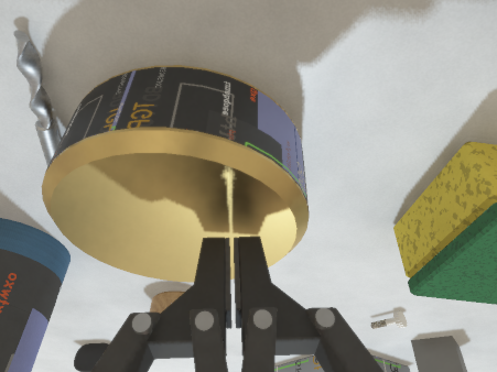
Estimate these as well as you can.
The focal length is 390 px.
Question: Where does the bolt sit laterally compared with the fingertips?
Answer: right by 10.5 centimeters

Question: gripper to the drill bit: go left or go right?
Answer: left

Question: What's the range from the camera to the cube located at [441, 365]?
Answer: 27.2 centimeters

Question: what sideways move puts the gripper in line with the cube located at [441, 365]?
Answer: right by 14.6 centimeters

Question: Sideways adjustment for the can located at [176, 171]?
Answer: left by 1.4 centimeters

